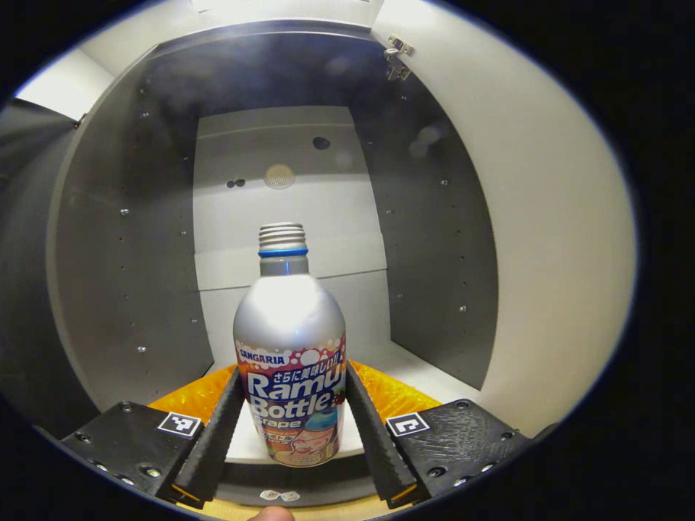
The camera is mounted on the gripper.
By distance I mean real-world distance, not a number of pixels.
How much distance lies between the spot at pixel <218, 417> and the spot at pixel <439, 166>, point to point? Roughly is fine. 0.30 m.
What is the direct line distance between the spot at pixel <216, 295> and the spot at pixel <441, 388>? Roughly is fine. 0.36 m.
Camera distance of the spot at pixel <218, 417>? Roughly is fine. 0.07 m.
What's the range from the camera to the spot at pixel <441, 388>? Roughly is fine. 0.22 m.
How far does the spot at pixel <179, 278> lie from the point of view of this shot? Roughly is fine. 0.26 m.
